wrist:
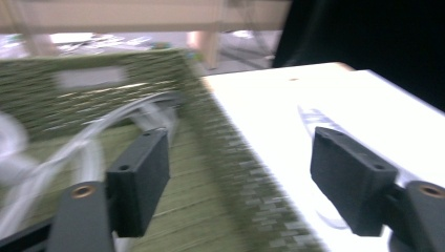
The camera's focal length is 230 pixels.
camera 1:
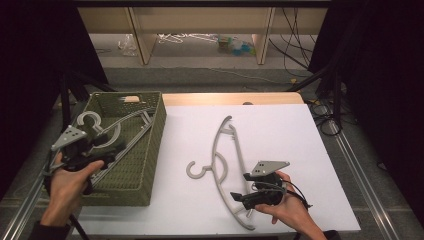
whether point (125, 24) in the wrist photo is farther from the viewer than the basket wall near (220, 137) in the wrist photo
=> Yep
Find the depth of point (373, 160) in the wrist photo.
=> 2.9in
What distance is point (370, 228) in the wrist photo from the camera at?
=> 2.9in
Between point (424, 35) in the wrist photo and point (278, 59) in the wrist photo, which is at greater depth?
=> Point (278, 59) in the wrist photo
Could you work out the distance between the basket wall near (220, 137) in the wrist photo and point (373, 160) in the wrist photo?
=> 7.6in
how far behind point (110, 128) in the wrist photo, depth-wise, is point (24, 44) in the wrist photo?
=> 36.8in
